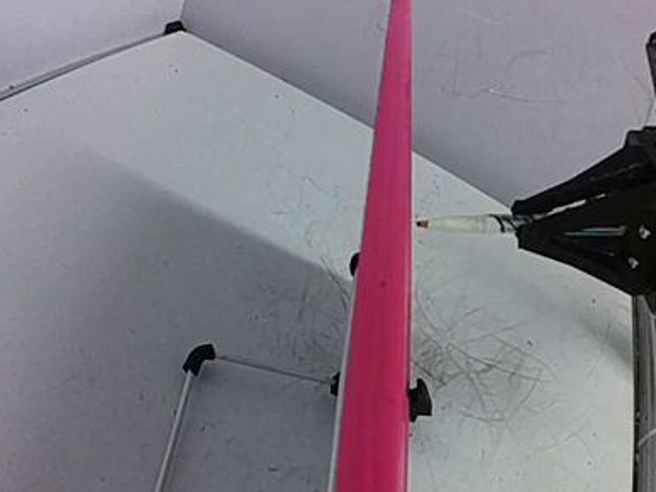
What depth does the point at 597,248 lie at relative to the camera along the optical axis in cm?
28.2

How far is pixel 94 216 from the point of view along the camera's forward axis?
45.3 cm

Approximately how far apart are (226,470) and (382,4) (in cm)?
58.1

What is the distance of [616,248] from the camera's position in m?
0.278

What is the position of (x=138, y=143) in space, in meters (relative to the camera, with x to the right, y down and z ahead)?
(-0.188, -0.102, 0.546)

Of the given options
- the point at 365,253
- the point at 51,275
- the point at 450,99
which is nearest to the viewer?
the point at 365,253

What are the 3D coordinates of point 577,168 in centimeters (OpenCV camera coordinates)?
(31.3, -10.1, 67.9)

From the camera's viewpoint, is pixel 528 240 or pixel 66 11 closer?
pixel 528 240

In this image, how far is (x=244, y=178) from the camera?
1.840ft

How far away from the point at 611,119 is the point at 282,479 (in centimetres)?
56.2

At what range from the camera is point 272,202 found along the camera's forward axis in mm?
544

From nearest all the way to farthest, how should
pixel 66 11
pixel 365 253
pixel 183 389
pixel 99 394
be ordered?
1. pixel 365 253
2. pixel 99 394
3. pixel 183 389
4. pixel 66 11

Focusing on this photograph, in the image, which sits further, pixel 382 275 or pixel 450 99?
pixel 450 99

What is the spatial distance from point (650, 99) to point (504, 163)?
0.207 m

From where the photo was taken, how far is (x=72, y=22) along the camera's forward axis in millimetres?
604

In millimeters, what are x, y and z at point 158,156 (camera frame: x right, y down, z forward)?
(-164, -87, 540)

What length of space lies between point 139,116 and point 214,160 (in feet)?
0.333

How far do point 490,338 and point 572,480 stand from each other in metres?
0.151

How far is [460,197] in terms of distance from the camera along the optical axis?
0.679 meters

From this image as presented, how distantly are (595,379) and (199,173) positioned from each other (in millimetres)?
435

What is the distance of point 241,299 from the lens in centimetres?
44.1

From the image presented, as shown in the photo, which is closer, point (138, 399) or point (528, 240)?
point (528, 240)

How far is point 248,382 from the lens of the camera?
0.386 metres
